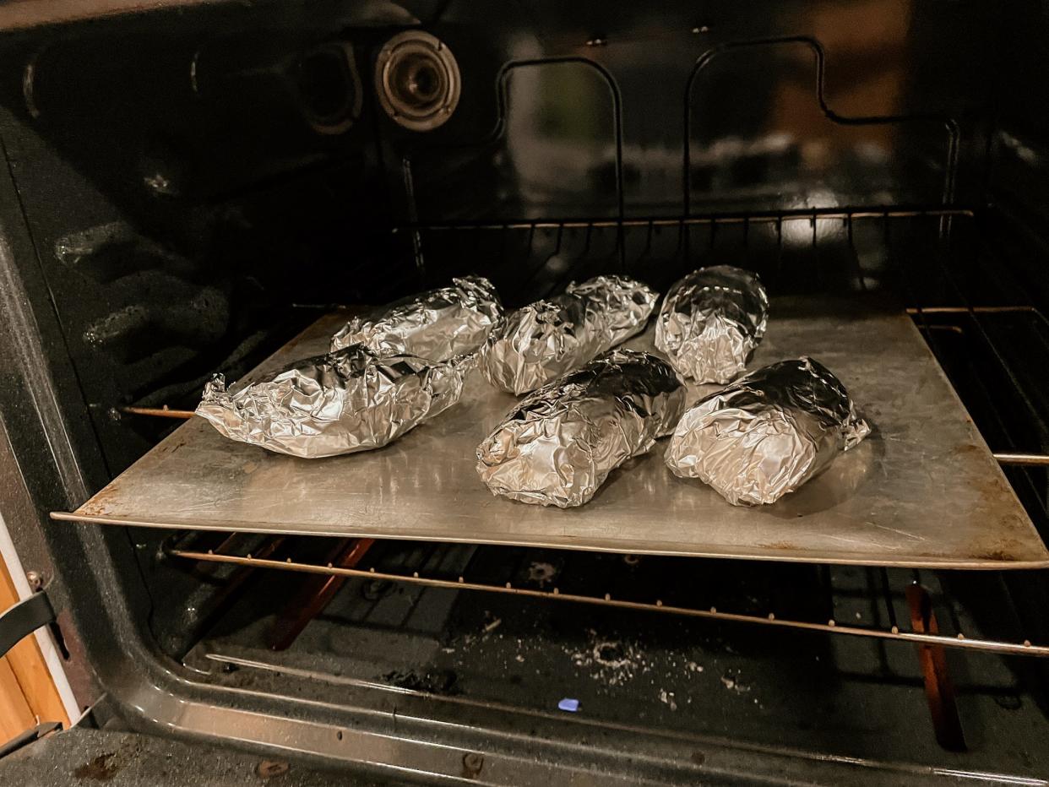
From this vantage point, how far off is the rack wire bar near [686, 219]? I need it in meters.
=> 0.870 m
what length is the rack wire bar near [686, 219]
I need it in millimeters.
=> 498 mm
